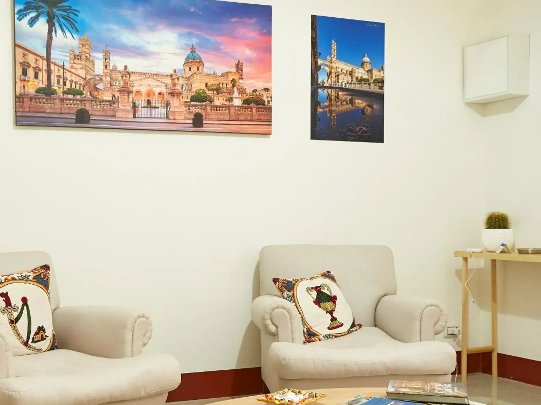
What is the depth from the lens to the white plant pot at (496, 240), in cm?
455.5
